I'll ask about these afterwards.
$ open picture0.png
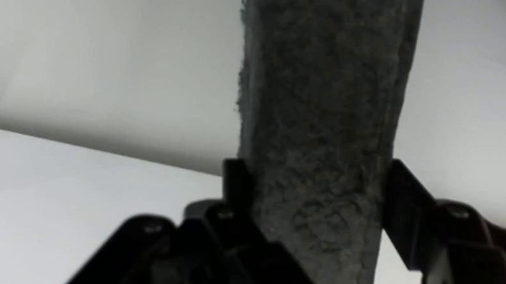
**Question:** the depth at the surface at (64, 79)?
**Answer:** About 0.388 m from the camera.

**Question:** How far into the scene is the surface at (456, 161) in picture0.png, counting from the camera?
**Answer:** Somewhere near 0.390 m.

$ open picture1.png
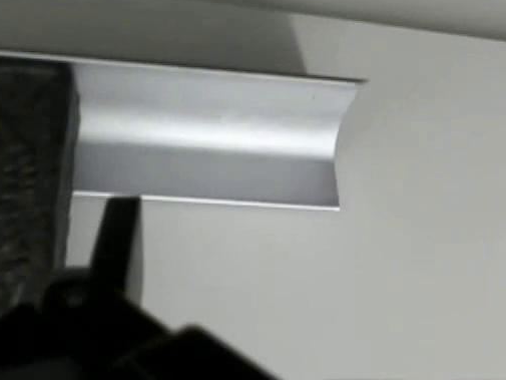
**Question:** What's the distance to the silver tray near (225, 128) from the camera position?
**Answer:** It's about 0.322 m away.

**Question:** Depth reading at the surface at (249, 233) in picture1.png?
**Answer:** Approximately 0.314 m.

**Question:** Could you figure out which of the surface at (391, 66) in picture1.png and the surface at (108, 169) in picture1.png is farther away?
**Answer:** Farther: the surface at (391, 66) in picture1.png

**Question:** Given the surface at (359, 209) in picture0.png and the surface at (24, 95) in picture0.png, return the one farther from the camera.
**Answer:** The surface at (24, 95) in picture0.png is more distant.

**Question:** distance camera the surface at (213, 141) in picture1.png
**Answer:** Around 0.324 m.

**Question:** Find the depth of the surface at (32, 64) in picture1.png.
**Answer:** That's 0.272 m.

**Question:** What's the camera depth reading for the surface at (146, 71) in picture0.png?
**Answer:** The depth is 0.368 m.

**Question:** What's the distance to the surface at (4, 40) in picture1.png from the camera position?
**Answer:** Estimated at 0.343 m.

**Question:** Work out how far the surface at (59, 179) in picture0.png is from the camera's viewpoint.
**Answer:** I'd estimate 0.371 m.

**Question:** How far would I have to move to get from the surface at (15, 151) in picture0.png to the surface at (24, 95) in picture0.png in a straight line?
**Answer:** ~0.054 m

